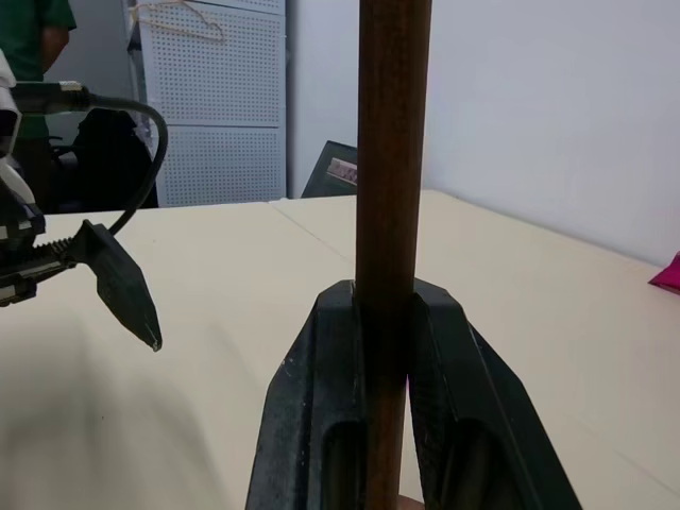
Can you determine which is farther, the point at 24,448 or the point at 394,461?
the point at 24,448

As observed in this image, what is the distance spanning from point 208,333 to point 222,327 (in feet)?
0.039

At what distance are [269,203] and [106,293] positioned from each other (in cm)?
52.1

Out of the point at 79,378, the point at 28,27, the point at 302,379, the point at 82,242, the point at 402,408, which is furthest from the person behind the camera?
the point at 28,27

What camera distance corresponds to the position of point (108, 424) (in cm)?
23.8

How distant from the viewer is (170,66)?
109.4cm

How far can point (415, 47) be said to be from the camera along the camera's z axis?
0.069 m

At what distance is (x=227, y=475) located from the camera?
0.698 ft

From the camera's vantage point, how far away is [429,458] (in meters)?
0.068

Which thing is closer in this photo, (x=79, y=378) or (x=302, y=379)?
(x=302, y=379)

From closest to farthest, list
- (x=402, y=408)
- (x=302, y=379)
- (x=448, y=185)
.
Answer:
(x=302, y=379) → (x=402, y=408) → (x=448, y=185)

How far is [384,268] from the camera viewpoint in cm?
8.0

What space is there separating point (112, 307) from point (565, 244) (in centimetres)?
59.4

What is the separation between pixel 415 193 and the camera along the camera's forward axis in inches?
3.06

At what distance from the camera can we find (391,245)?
0.258ft

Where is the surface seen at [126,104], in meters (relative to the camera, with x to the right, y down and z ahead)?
(-0.105, -0.076, 0.209)

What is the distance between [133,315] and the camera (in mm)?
178

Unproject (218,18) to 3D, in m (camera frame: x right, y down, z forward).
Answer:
(-0.308, -0.628, 1.101)

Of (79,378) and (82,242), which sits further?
(79,378)

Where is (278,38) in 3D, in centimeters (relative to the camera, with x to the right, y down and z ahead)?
(-15.9, -61.7, 118.6)

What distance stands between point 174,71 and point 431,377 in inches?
48.48

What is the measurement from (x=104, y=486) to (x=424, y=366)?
205mm

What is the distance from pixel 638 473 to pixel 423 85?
269 millimetres
